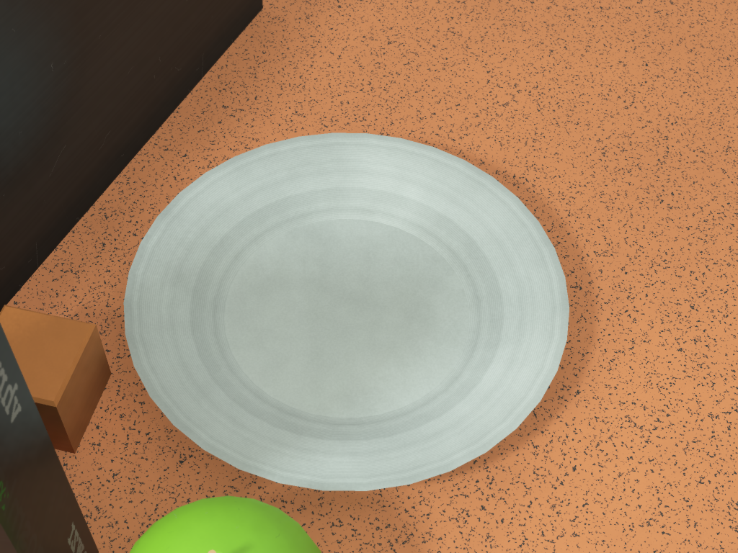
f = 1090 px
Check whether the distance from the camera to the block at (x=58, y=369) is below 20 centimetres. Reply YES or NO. NO
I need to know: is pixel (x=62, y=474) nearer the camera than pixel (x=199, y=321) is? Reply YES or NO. YES
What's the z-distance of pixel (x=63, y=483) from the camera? 35.1 centimetres
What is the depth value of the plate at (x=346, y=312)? 46.5 centimetres
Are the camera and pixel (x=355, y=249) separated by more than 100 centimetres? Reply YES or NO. NO
